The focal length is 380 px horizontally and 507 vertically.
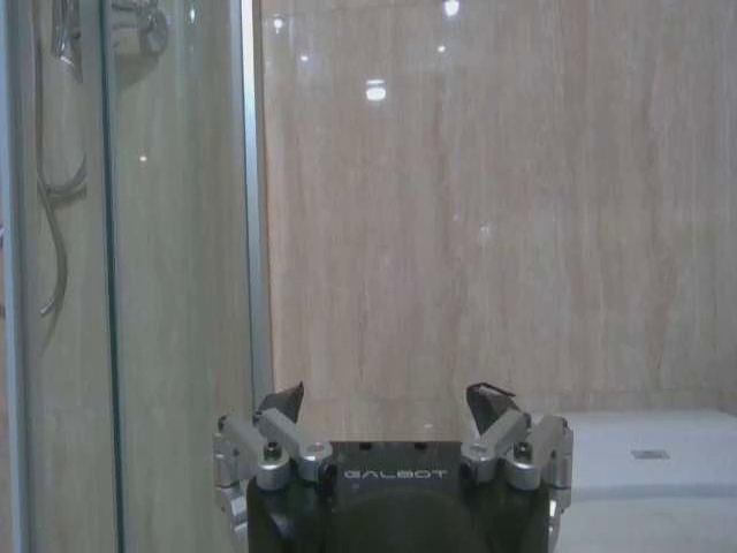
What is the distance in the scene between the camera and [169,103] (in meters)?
0.732

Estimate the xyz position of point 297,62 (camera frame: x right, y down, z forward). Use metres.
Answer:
(-0.135, -0.304, 0.679)

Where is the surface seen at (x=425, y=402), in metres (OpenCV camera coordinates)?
(0.098, 0.162, 0.671)

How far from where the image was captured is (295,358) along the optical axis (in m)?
0.684

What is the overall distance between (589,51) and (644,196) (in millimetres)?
215

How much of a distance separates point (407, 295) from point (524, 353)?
224mm

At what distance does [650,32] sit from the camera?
0.636 meters

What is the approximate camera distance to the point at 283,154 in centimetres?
68.3

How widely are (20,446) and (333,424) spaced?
0.589 meters

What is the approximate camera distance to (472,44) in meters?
0.656

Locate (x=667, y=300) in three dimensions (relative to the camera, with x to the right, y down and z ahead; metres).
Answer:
(0.523, 0.022, 0.645)

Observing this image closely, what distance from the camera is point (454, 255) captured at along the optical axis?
66.6 centimetres

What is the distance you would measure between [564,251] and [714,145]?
0.941ft

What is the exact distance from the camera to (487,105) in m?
0.656

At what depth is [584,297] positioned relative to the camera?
0.655 metres

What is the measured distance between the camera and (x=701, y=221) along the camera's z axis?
63.8 cm

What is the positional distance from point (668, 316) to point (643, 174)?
19.3 centimetres

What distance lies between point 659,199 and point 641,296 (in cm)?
13.1
